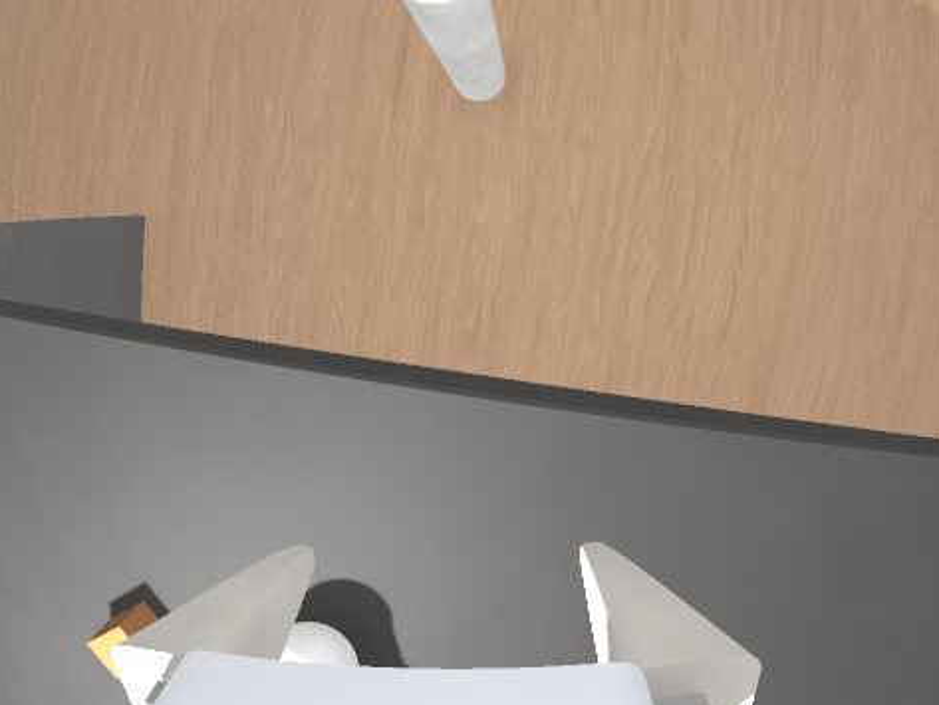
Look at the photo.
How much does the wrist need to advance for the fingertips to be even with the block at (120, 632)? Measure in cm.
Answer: Around 9.7 centimetres.
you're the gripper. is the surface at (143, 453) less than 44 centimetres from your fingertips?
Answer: Yep.
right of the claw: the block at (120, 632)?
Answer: Nope.
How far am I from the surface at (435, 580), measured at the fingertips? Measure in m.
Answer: Around 0.142 metres.
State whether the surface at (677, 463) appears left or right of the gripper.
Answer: Right.
